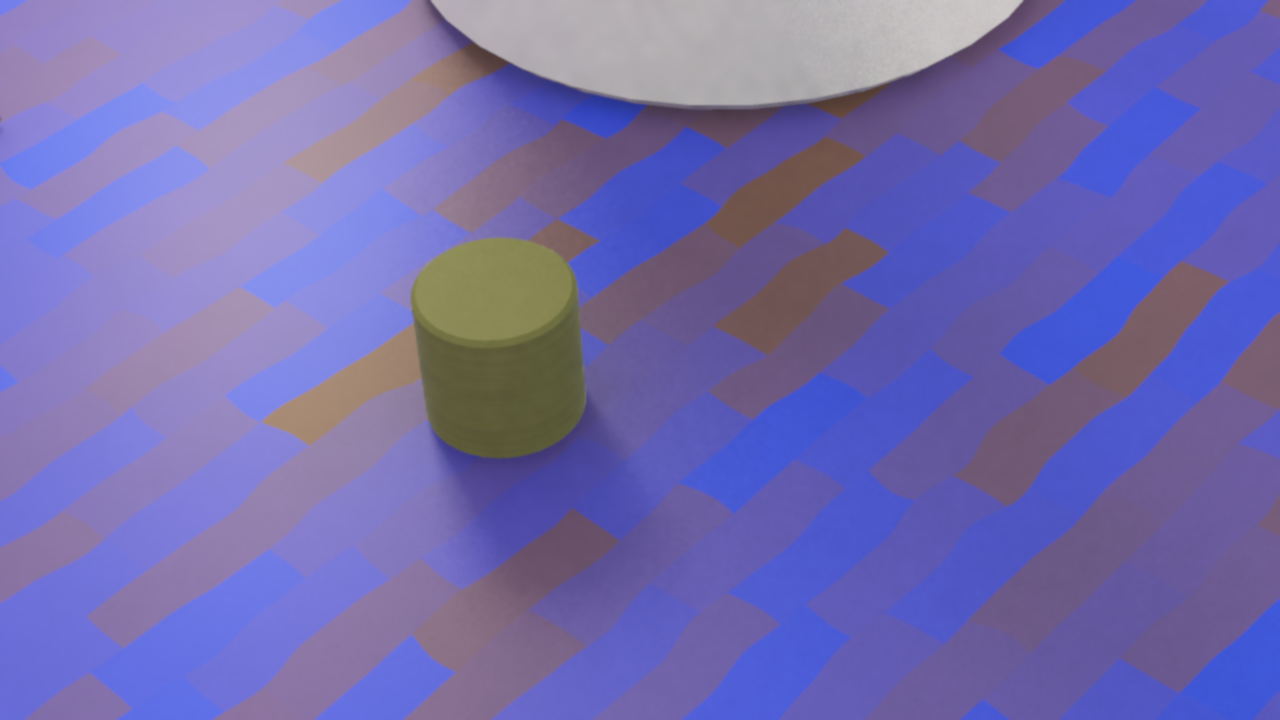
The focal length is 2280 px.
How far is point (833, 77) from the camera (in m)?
0.453
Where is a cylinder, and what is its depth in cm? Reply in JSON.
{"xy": [499, 347], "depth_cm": 37.1}
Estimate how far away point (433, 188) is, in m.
0.445
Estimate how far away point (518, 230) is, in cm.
43.4
